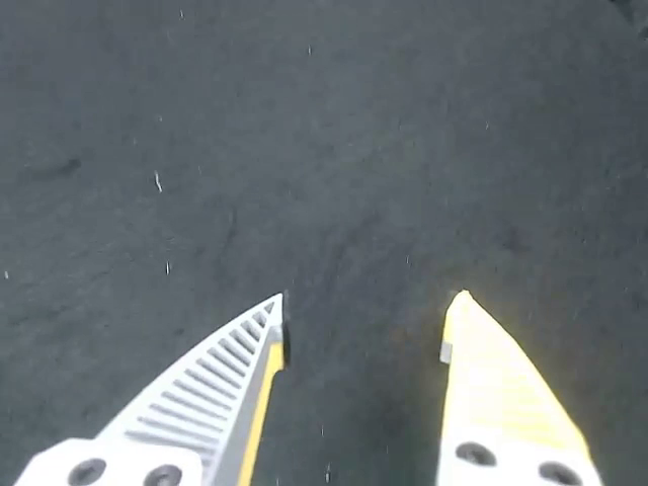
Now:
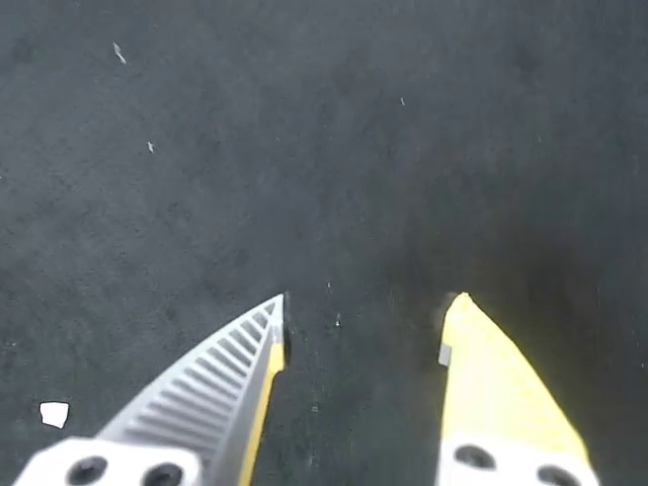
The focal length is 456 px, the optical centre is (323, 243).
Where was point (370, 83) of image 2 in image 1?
[374, 244]
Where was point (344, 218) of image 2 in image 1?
[341, 366]
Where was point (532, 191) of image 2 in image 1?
hidden
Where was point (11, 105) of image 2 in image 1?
[37, 220]
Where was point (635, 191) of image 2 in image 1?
[612, 371]
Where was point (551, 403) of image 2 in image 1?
on the gripper
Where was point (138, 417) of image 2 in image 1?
on the gripper
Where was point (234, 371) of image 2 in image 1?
on the gripper
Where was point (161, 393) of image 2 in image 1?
on the gripper
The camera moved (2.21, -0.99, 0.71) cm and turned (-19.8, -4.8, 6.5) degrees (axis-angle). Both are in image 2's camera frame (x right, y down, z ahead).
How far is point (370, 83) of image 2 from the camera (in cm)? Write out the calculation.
Match in image 1: (374, 244)
Lens distortion: small
With the camera's turn undone = (374, 244) rotated by (19.8, 4.8, -6.5) degrees = (408, 70)
Shift in x = 408 - 370 = 38 px
Pixels from centre = 408 - 323 = 85 px
Depth = (focal length × move right - pixels from centre × move ahead) / shift = (456 × 2.21 - 85 × 0.71) / 38 = (1007.76 - 60.35) / 38 = 947.41 / 38 = 24.9 cm
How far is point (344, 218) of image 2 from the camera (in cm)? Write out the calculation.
Match in image 1: (341, 366)
Lens distortion: small
With the camera's turn undone = (341, 366) rotated by (19.8, 4.8, -6.5) degrees = (383, 201)
Shift in x = 383 - 344 = 39 px
Pixels from centre = 383 - 323 = 60 px
Depth = (focal length × move right - pixels from centre × move ahead) / shift = (456 × 2.21 - 60 × 0.71) / 39 = (1007.76 - 42.6) / 39 = 965.16 / 39 = 24.7 cm
